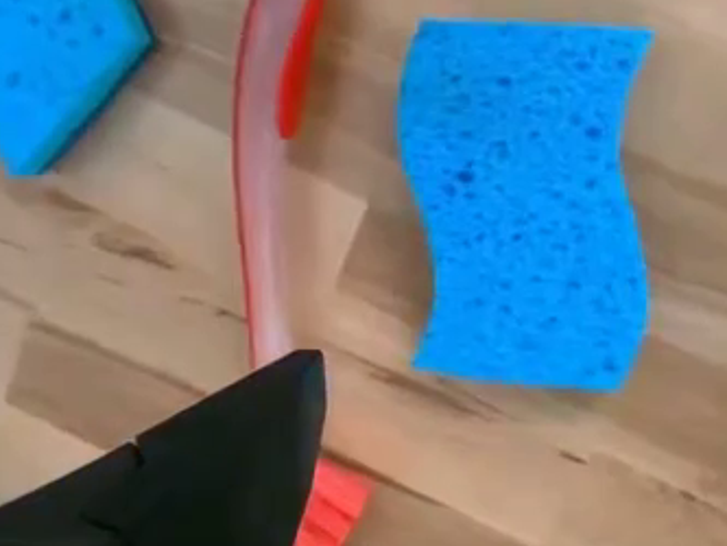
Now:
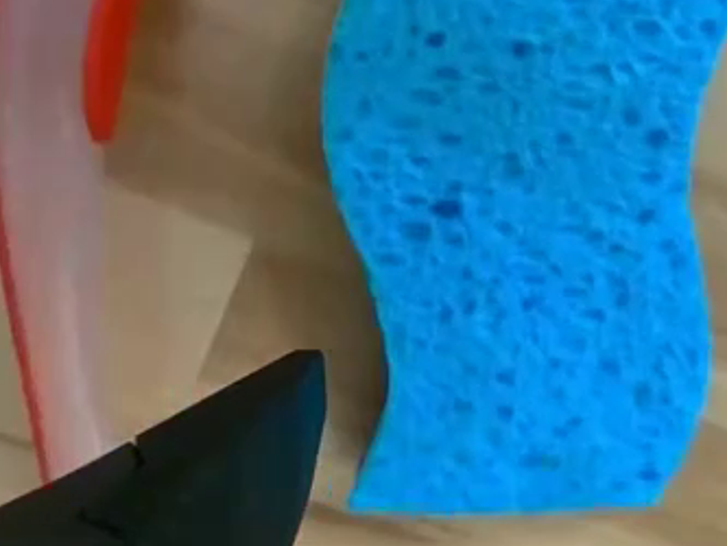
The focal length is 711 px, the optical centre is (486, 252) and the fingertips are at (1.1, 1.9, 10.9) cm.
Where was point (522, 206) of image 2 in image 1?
[510, 175]
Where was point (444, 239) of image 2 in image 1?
[464, 195]
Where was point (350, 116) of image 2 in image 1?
[410, 123]
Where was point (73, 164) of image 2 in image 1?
[271, 157]
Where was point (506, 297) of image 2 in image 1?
[503, 232]
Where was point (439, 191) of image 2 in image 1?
[461, 165]
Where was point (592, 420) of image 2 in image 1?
[564, 320]
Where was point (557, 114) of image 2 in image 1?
[529, 119]
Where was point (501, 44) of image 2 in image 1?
[492, 79]
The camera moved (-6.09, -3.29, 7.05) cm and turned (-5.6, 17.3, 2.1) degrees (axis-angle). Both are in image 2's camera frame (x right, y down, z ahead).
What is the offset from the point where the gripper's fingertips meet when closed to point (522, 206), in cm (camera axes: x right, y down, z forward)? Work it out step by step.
Same point in image 1: (510, 175)
Lens distortion: small
Without the rotation = (510, 175) rotated by (5.6, -17.3, -2.1) degrees = (285, 102)
Parallax in x = 285 − 522 = -237 px
Pixels from centre = 285 − 486 = -201 px
Depth = (focal length × move right − pixels from centre × move ahead) ÷ parallax = (711 × (-6.09) − (-201) × 7.05) ÷ (-237) = (-4329.99 − (-1417.05)) ÷ (-237) = -2912.94 ÷ (-237) = 12.3 cm
Right of the camera = (x − centre x) × depth ÷ focal length = (522 − 486) × 12.3 ÷ 711 = 0.6 cm
Down from the camera = (y − centre y) × depth ÷ focal length = (206 − 252) × 12.3 ÷ 711 = -0.8 cm
Offset = (right, down, depth) − fingertips = (0.6, -0.8, 12.3) − (1.1, 1.9, 10.9) = (-0.5, -2.7, 1.4) cm
If I closed now, would that point be between the fingertips? no
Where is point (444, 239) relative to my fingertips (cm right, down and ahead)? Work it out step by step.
Same point in image 1: (464, 195)
Lens distortion: small
Without the rotation = (464, 195) rotated by (5.6, -17.3, -2.1) degrees = (235, 123)
Parallax in x = 235 − 444 = -209 px
Pixels from centre = 235 − 486 = -251 px
Depth = (focal length × move right − pixels from centre × move ahead) ÷ parallax = (711 × (-6.09) − (-251) × 7.05) ÷ (-209) = (-4329.99 − (-1769.55)) ÷ (-209) = -2560.44 ÷ (-209) = 12.3 cm
Right of the camera = (x − centre x) × depth ÷ focal length = (444 − 486) × 12.3 ÷ 711 = -0.7 cm
Down from the camera = (y − centre y) × depth ÷ focal length = (239 − 252) × 12.3 ÷ 711 = -0.2 cm
Offset = (right, down, depth) − fingertips = (-0.7, -0.2, 12.3) − (1.1, 1.9, 10.9) = (-1.8, -2.1, 1.4) cm
If I closed now, would that point be between the fingertips? no
